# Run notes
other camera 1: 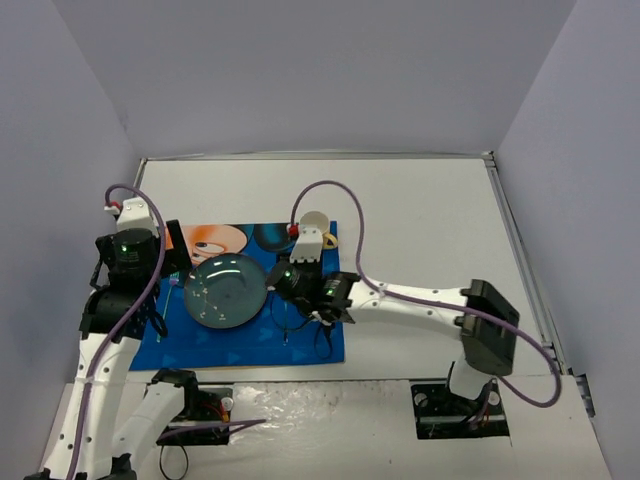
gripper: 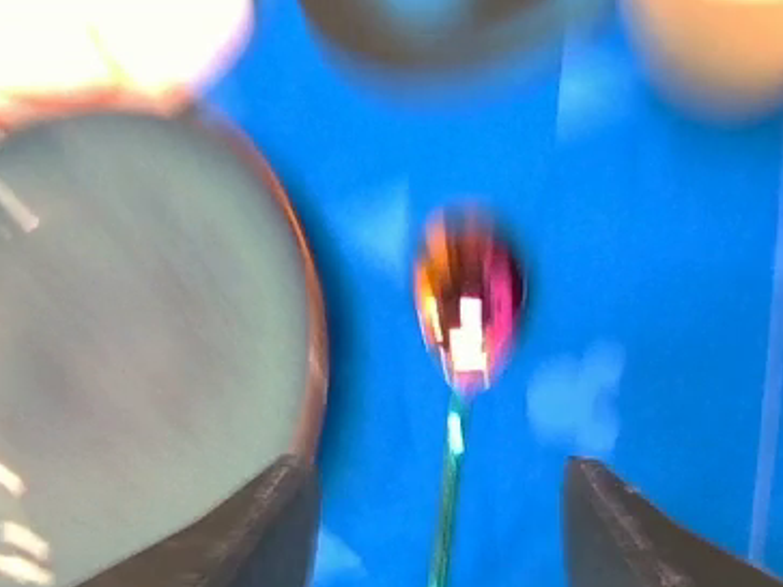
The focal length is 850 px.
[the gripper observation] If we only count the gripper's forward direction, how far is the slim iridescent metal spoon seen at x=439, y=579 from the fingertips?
4.7 cm or so.

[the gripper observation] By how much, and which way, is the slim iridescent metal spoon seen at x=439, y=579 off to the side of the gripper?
Close to 0.1 cm right.

